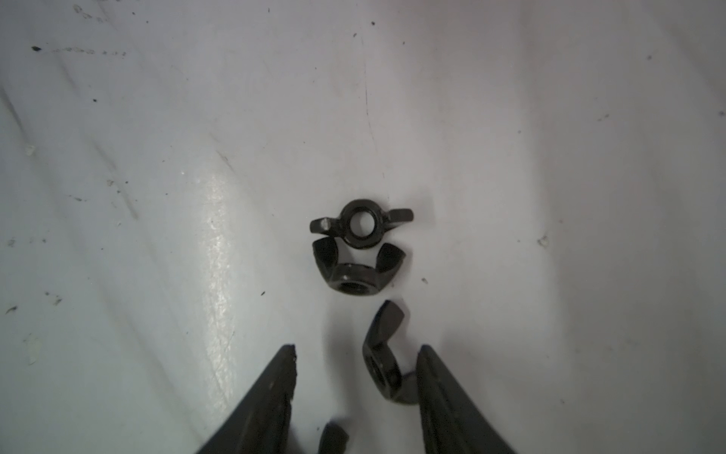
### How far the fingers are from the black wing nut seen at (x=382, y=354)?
Something like 10 millimetres.

